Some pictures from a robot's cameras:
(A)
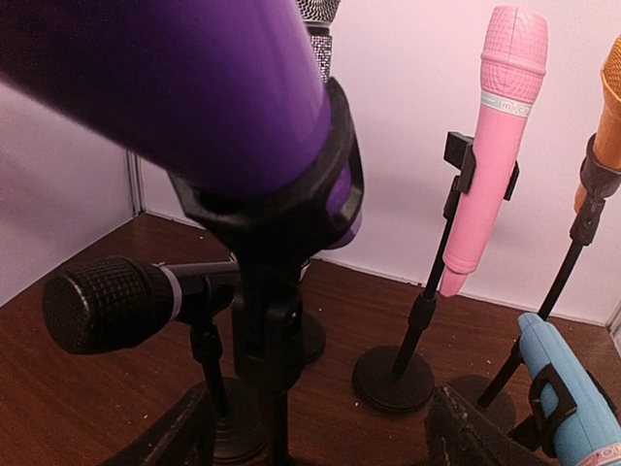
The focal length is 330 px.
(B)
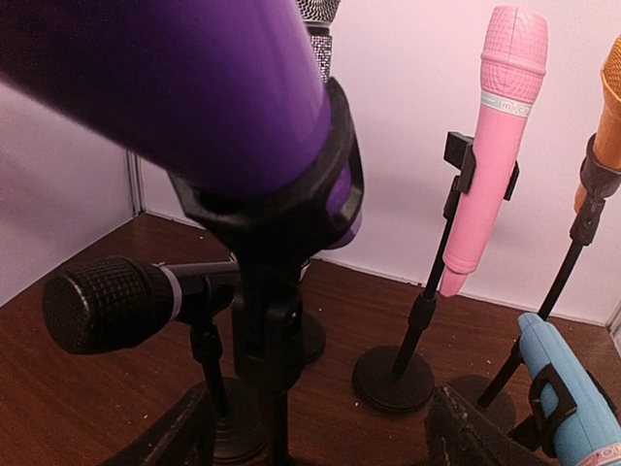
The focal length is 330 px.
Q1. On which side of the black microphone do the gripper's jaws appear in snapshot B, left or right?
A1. right

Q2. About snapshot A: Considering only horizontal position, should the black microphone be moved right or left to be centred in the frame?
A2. right

